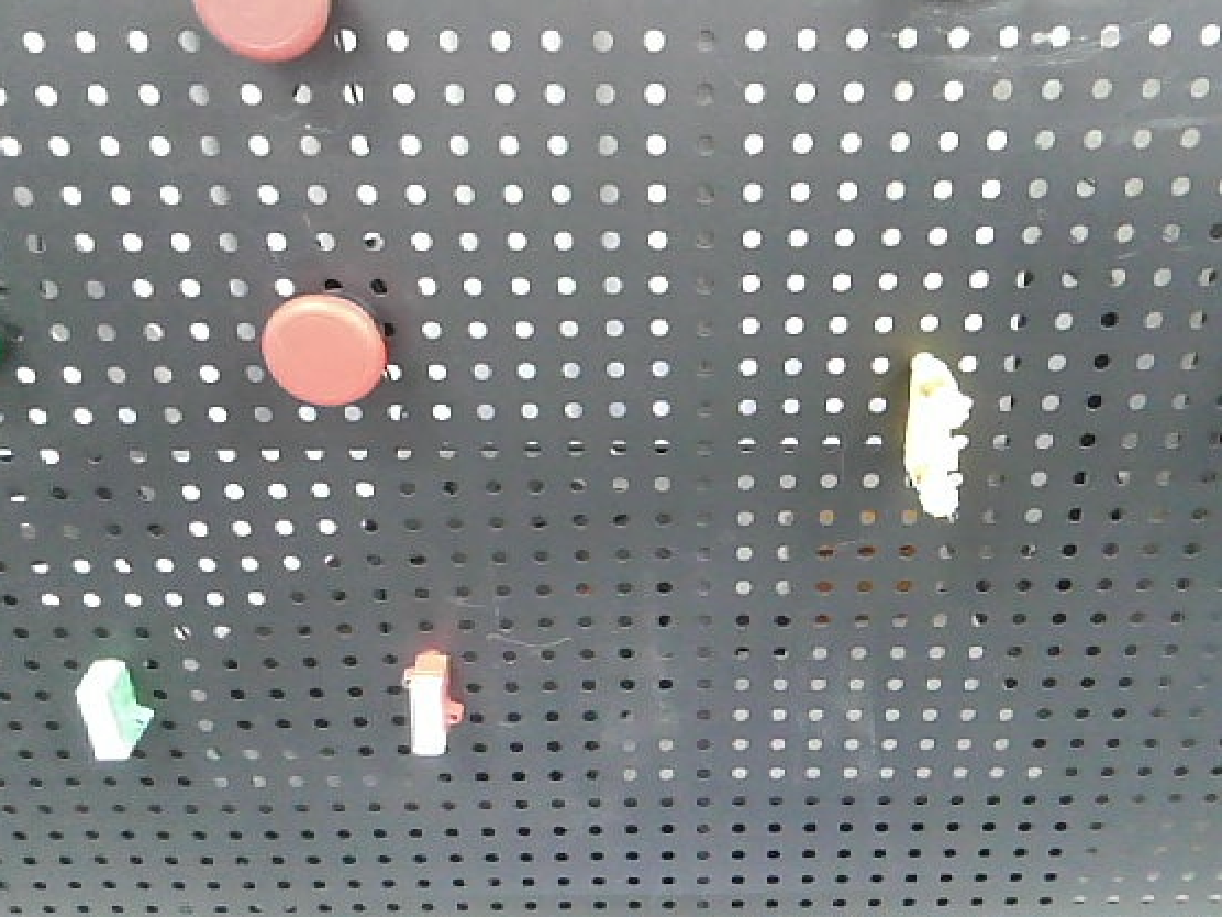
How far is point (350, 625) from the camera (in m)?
0.430
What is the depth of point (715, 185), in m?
0.358
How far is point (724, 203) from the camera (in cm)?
36.0
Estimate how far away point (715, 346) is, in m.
0.384
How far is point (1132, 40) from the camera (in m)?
0.342
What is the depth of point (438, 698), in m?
0.429
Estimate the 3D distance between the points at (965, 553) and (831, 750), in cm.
10.9
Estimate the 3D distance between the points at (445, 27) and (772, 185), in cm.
11.4
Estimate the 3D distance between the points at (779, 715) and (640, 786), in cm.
7.1
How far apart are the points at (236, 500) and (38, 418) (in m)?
0.072
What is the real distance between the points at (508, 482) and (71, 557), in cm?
17.1
